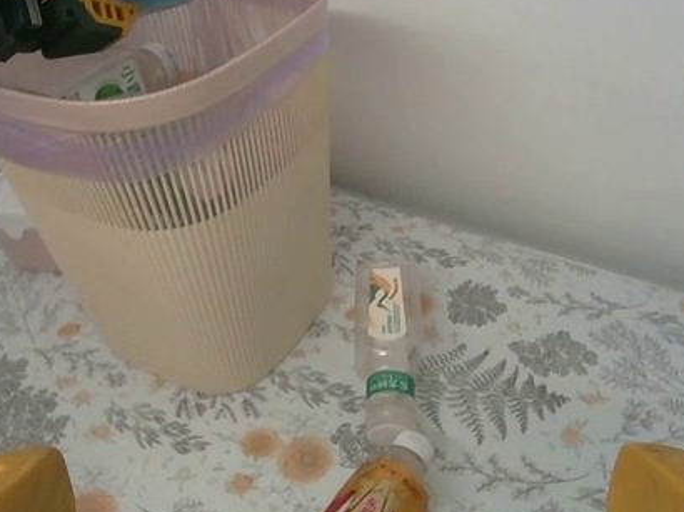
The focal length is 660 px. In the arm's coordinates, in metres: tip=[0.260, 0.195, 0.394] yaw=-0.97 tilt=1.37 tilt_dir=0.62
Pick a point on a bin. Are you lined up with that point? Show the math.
Bin: pixel (187, 244)
Spot straight below the gripper: below the image
Error right in the image ≈ -0.120 m
Error up in the image ≈ 0.308 m
Image right, in the arm's axes = (cos(yaw), sin(yaw)) = (cos(-0.97), sin(-0.97)) = (0.565, -0.825)
Image up, in the arm's axes = (-sin(yaw), cos(yaw)) = (0.825, 0.565)
Move = error right * image right + error up * image up = -0.120 * (0.565, -0.825) + 0.308 * (0.825, 0.565) = (0.186, 0.273) m
Target = tip + move = (0.260, 0.195) + (0.186, 0.273) = (0.446, 0.468) m
Length of the move = sqrt(0.186^2 + 0.273^2) = 0.330 m
Lined up (within 0.02 m)? 0.330 >= 0.02, so no
